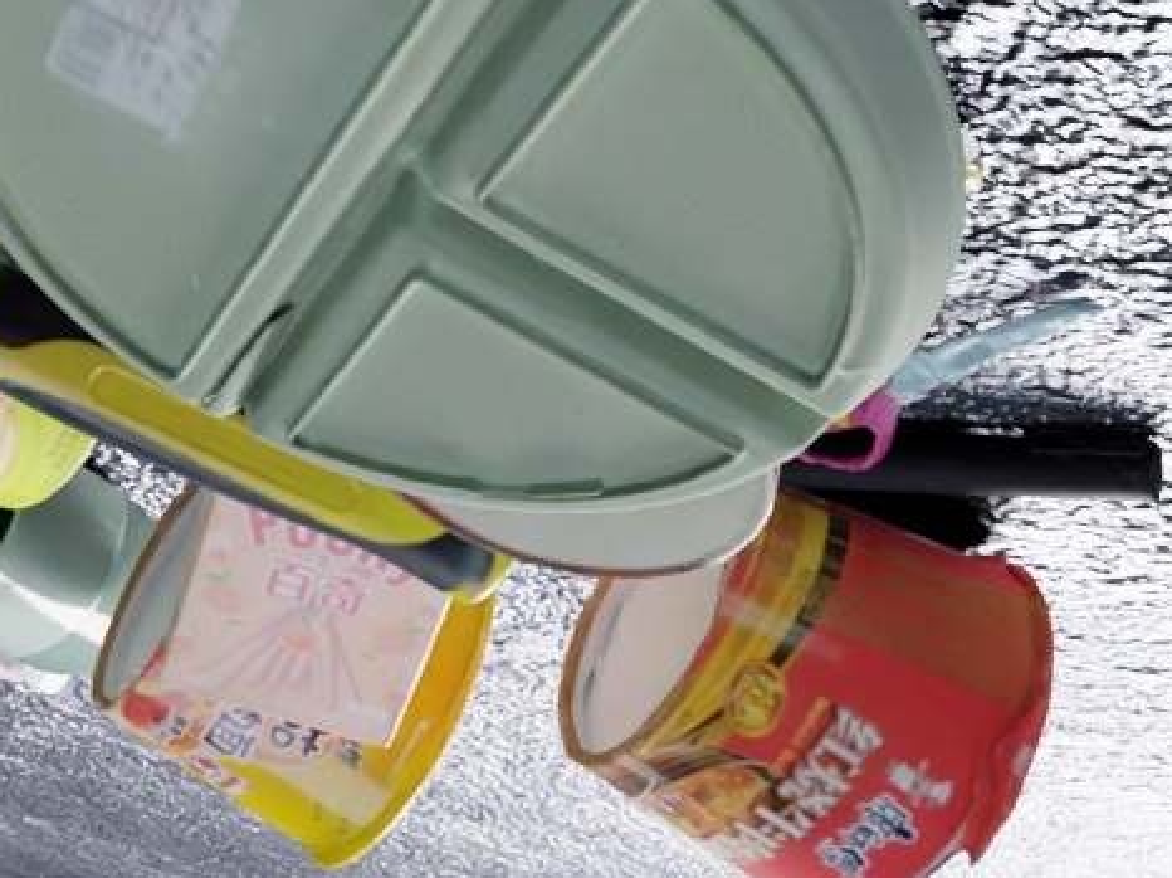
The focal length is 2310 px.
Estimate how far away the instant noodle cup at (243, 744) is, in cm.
87.3
